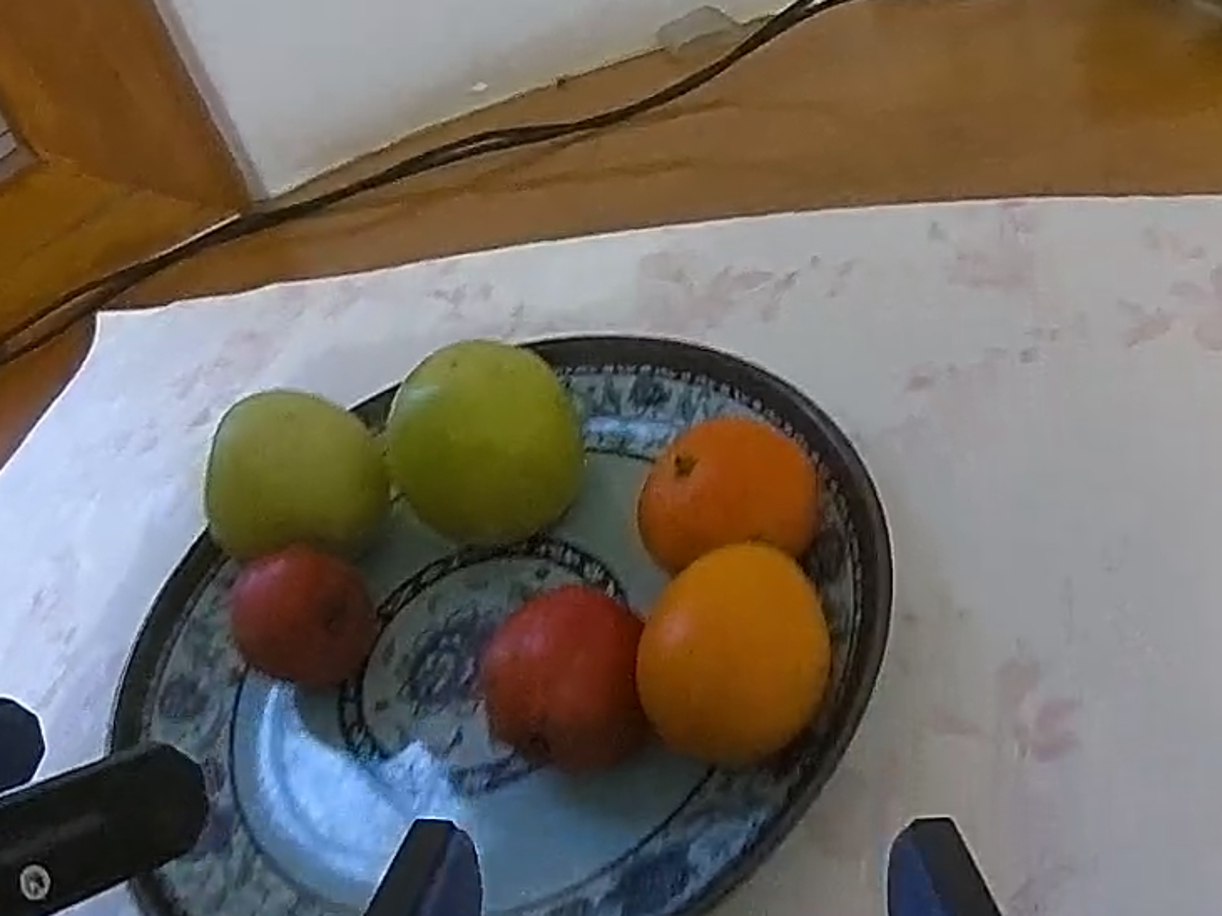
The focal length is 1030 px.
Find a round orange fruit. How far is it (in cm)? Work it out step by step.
Location: (738, 652)
Edge pixels: (701, 759), (772, 548)
Size in pixels = √((772 − 701)² + (759 − 548)²) = 223 px
Actual size ≈ 3.7 cm
Distance = focal length × actual size ÷ size in pixels = 1030 × 3.7 ÷ 223 = 17.1 cm
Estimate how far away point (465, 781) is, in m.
0.196
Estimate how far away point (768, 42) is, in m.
0.440
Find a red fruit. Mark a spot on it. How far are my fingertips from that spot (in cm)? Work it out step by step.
Where the fingertips would meet: pixel (700, 865), depth ≈ 12.9 cm
Red fruit: pixel (562, 667), depth ≈ 17.3 cm
Forward = object depth − fingertip depth = 17.3 − 12.9 = 4.4 cm
Right of the fingertips ≈ -2.3 cm
Down from the fingertips ≈ -2.2 cm
Total distance = √(forward² + right² + down²) = √(4.4² + (-2.3)² + (-2.2)²) = 5.4 cm
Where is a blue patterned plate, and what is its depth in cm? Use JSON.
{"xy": [599, 871], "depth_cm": 17.4}
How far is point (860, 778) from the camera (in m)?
0.181
